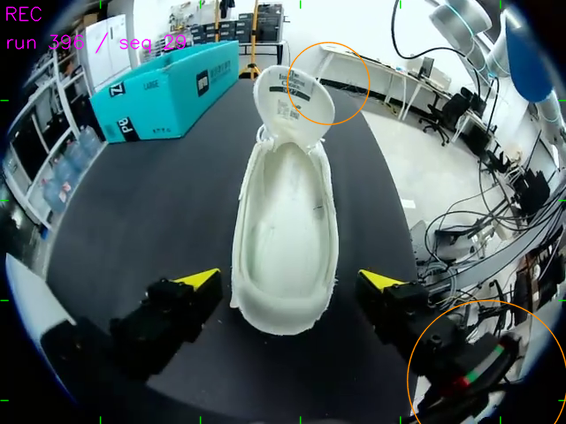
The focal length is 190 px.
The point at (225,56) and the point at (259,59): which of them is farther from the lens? point at (259,59)
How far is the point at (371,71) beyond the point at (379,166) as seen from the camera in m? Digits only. 1.988
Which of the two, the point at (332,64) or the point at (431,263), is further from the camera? point at (332,64)
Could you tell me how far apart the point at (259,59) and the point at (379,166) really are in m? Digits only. 3.084
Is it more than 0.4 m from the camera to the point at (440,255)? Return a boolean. True
